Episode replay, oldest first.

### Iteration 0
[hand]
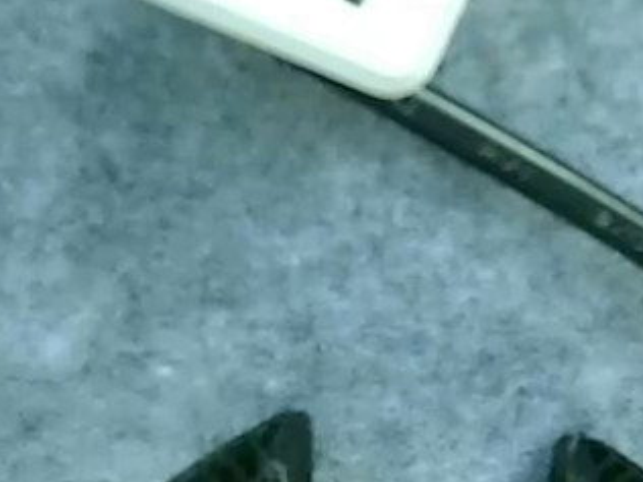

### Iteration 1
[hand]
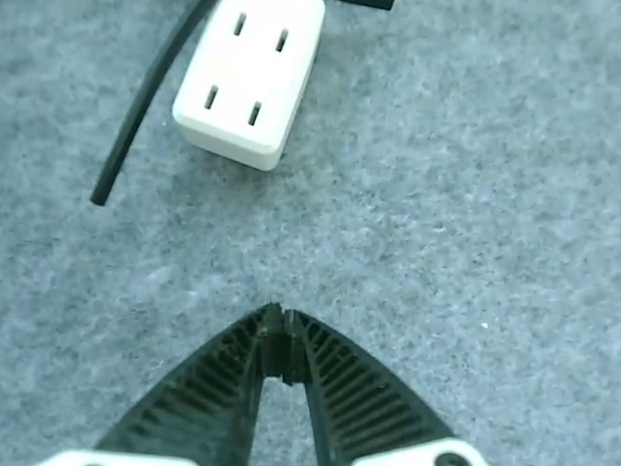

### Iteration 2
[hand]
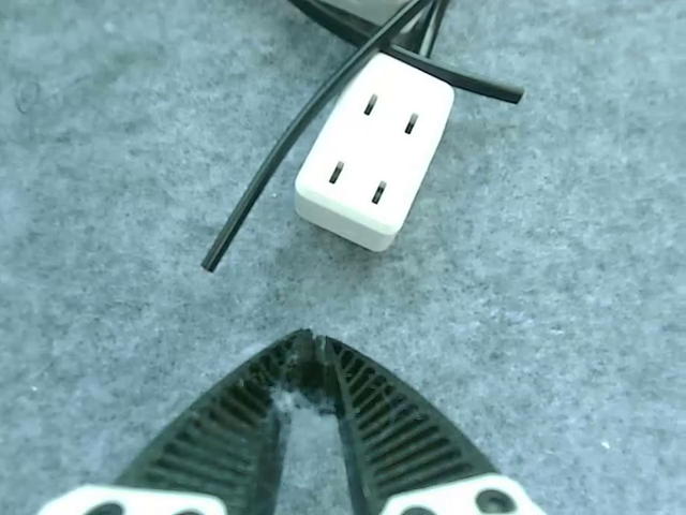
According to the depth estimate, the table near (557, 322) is 14.2 centimeters from the camera.
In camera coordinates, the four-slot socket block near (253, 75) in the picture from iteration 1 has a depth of 12.4 centimeters.
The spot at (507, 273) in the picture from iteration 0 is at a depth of 12.3 centimeters.
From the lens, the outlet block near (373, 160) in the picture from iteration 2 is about 12.9 centimeters away.
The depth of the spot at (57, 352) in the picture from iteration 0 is 13.4 centimeters.
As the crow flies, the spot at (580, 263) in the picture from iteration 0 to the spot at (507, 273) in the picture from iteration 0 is 1.0 centimeters.
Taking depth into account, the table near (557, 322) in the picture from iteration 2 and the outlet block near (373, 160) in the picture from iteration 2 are 7.1 centimeters apart.
